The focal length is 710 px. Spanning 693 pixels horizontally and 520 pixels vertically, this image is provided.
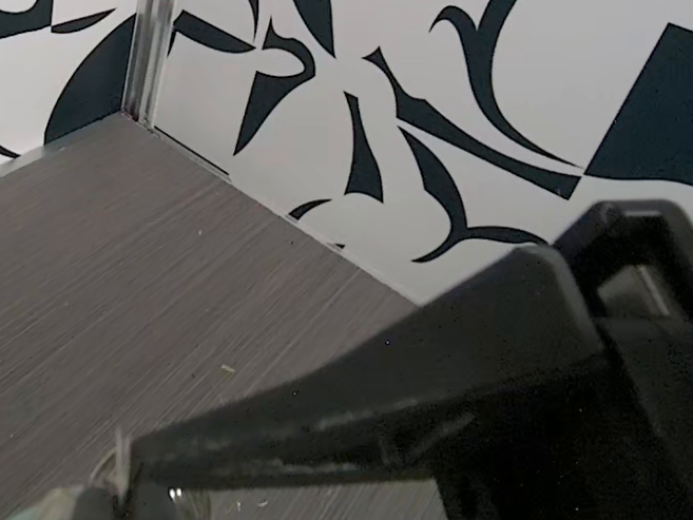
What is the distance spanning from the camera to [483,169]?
742 mm

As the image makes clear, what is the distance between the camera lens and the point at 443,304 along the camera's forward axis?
138 millimetres

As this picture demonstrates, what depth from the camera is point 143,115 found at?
871 millimetres

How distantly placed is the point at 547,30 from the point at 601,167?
119mm

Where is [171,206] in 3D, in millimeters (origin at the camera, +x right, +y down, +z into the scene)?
(-181, -51, 734)

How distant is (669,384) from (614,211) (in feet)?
0.112

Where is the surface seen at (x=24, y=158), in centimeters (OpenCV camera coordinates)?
(-35.0, -10.0, 72.5)

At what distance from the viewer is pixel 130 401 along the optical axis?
54.2 cm

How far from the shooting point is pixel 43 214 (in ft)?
2.138

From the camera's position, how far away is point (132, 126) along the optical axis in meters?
0.820

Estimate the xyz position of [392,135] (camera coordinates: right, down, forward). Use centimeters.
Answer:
(4.2, -12.1, 76.3)

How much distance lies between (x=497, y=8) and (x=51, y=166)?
0.454 meters

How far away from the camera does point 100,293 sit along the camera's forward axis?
0.609 meters

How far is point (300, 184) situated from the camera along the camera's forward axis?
83.6cm

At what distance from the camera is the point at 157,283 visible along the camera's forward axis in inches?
25.36
